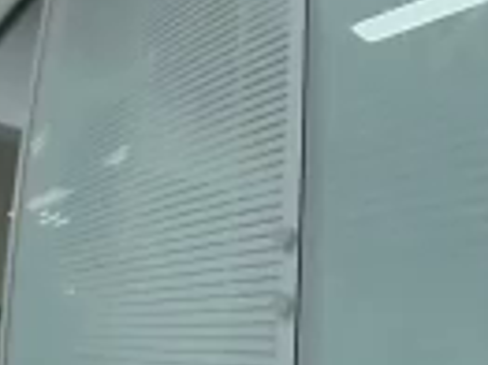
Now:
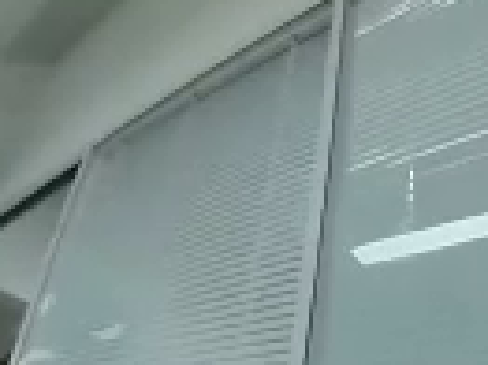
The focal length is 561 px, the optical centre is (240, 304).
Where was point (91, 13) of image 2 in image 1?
out of view
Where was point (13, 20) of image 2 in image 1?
out of view
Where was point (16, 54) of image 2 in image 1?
out of view
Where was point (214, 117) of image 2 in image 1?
out of view
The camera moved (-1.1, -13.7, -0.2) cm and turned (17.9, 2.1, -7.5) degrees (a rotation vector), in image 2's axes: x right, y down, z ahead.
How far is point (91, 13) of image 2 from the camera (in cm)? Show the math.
In image 1: out of view, so can't triangulate
Depth by eye ≈ 268.7 cm
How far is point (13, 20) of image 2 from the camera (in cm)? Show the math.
In image 1: out of view, so can't triangulate
Depth by eye ≈ 257.0 cm
